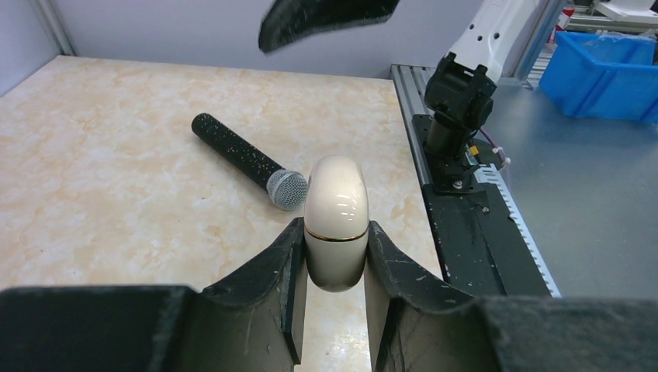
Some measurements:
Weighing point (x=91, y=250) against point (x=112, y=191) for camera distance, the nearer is point (x=91, y=250).
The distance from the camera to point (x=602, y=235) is 0.454 m.
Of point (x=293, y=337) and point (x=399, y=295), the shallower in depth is point (x=399, y=295).
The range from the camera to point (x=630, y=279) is 0.406 m.
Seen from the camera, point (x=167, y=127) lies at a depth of 0.549 m.
